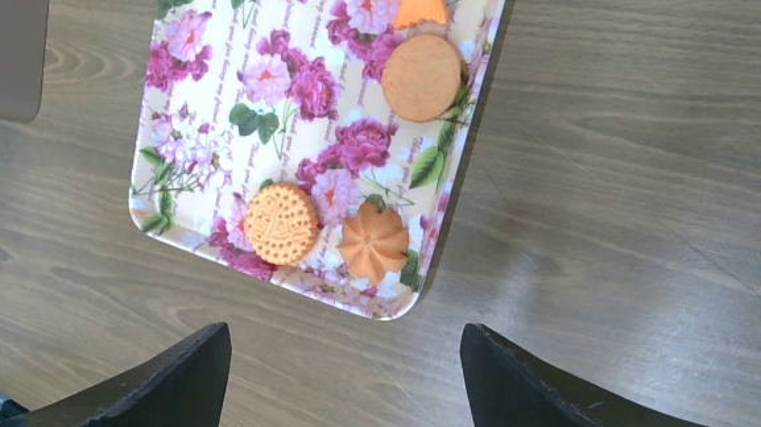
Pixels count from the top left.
Along the tool axis, the orange dotted cookie at column 422, row 74 sits beyond the tool tip by 164 mm.
Along the tool axis, the flowered tray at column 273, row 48 sits beyond the tool tip by 217 mm.
The off-center distance of the orange dotted cookie at column 422, row 74 from the gripper centerline is 41 mm right.
The lateral shift required before the jaws line up with the flowered tray is 41 mm left.
